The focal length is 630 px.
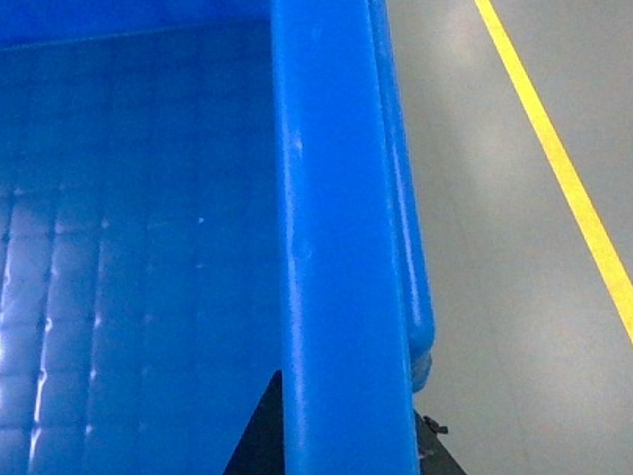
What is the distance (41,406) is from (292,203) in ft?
0.652

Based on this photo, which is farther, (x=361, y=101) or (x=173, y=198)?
(x=173, y=198)

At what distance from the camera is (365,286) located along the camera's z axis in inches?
3.16

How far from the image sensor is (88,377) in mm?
241

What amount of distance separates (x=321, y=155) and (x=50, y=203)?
0.222 meters

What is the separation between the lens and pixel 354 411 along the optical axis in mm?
74

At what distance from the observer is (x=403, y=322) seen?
0.079m

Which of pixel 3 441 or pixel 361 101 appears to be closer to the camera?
pixel 361 101

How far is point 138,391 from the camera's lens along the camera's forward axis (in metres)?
0.237

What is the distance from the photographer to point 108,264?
10.19 inches

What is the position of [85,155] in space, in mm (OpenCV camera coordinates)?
(-106, -38, 280)

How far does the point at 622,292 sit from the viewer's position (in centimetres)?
138.7

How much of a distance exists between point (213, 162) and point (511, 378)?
1.116 m

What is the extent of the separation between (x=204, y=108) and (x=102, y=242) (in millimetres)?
75

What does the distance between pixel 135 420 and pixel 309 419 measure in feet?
0.589

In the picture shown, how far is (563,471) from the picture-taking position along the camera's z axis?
1.154 m

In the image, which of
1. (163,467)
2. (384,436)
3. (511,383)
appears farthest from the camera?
(511,383)

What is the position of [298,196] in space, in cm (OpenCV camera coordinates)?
(-0.3, -0.5, 8.4)

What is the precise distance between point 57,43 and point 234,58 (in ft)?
0.307

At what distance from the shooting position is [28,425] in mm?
235

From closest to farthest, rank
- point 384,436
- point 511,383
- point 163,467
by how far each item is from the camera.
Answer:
point 384,436
point 163,467
point 511,383

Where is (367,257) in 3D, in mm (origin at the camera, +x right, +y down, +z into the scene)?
(6, 3, 81)

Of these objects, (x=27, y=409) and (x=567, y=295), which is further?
(x=567, y=295)
